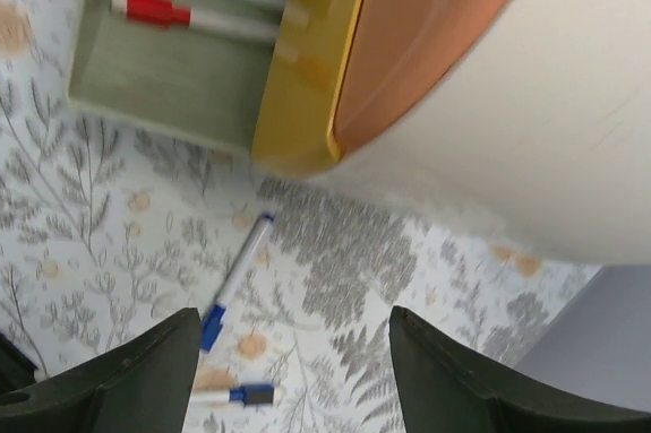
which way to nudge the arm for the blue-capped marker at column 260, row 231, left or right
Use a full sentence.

The blue-capped marker at column 260, row 231 lies to the gripper's left.

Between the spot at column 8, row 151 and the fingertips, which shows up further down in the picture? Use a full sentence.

In the picture, the fingertips appear further down.

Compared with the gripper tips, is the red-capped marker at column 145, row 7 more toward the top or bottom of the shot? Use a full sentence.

The red-capped marker at column 145, row 7 is nearer the top of the shot than the gripper tips.

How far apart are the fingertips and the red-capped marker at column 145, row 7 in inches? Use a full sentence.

The gap between the jaw tips and the red-capped marker at column 145, row 7 is about 7.9in.

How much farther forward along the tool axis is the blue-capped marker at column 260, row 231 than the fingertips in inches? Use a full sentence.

Only counting the approach direction, the blue-capped marker at column 260, row 231 is forward of the fingertip plane by 5.3in.

